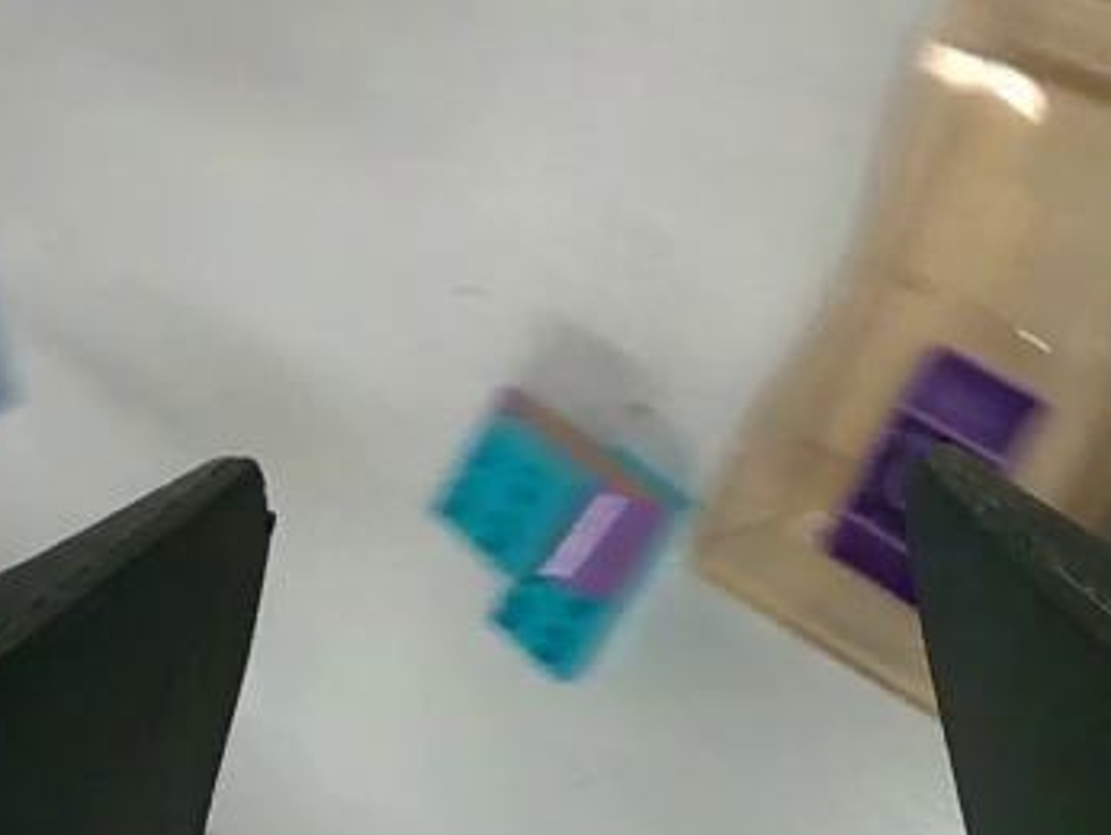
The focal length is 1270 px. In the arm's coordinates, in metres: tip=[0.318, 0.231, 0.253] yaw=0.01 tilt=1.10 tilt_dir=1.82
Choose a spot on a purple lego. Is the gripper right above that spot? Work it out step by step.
Purple lego: pixel (955, 403)
Spot straight below the gripper: (957, 504)
Offset right in the image ~ 0.008 m
Offset up in the image ~ 0.024 m
Image right, in the arm's axes = (cos(yaw), sin(yaw)) = (cos(0.01), sin(0.01)) = (1.000, 0.010)
Image up, in the arm's axes = (-sin(yaw), cos(yaw)) = (-0.010, 1.000)
Move = offset right * image right + offset up * image up = 0.008 * (1.000, 0.010) + 0.024 * (-0.010, 1.000) = (0.008, 0.024) m
Goal = tip + move = (0.318, 0.231) + (0.008, 0.024) = (0.326, 0.255) m
Distance to move = sqrt(0.008**2 + 0.024**2) = 0.025 m
Lined up (within 0.02 m)? 0.025 >= 0.02, so no
